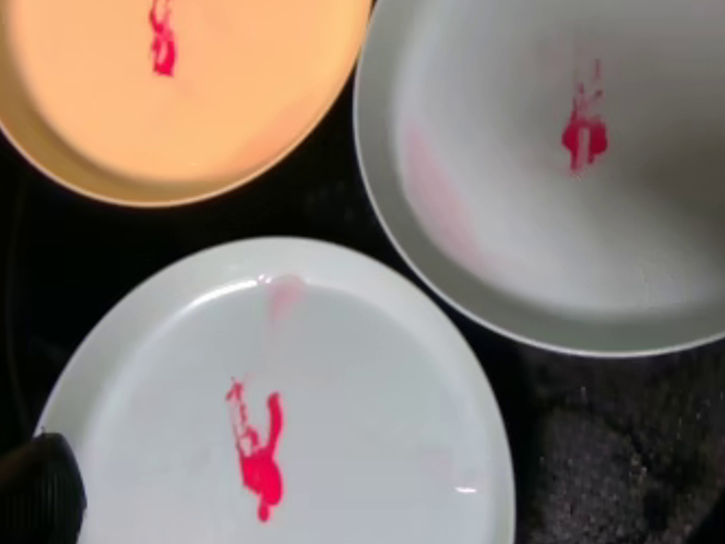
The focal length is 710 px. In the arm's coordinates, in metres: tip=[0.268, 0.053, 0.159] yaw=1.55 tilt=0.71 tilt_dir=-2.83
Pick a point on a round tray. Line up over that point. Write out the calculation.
Round tray: at (643, 434)
Where the gripper would land: (533, 425)
Offset right in the image ≈ 0.037 m
Offset up in the image ≈ -0.002 m
Image right, in the arm's axes = (cos(yaw), sin(yaw)) = (cos(1.55), sin(1.55)) = (0.021, 1.000)
Image up, in the arm's axes = (-sin(yaw), cos(yaw)) = (-1.000, 0.021)
Move = offset right × image right + offset up × image up = 0.037 × (0.021, 1.000) + (-0.002) × (-1.000, 0.021) = (0.003, 0.037) m
Goal = tip + move = (0.268, 0.053) + (0.003, 0.037) = (0.271, 0.090) m
Length of the move = √(0.003² + 0.037²) = 0.037 m
Lined up already (within 0.02 m)? 0.037 ≥ 0.02, so no
